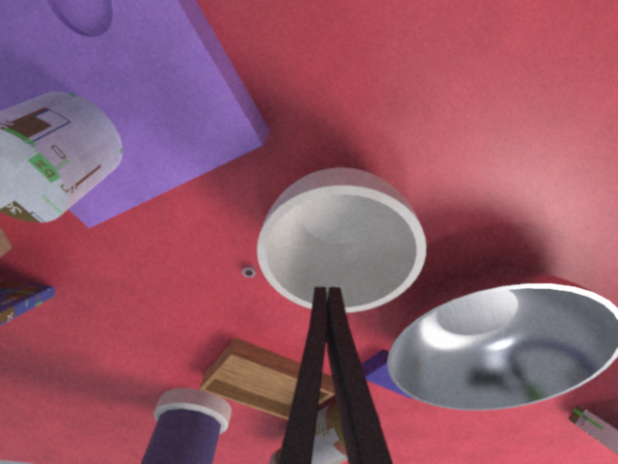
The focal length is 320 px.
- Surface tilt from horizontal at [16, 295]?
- 65 degrees
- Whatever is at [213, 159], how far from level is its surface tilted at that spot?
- 0 degrees
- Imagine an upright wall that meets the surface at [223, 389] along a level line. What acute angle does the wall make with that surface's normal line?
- 89 degrees
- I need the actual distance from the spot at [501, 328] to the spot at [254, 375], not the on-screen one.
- 25 cm
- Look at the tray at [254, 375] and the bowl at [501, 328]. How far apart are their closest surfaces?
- 9 cm
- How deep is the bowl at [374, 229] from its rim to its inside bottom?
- 5 cm
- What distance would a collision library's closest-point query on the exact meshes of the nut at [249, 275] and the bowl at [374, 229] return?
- 5 cm
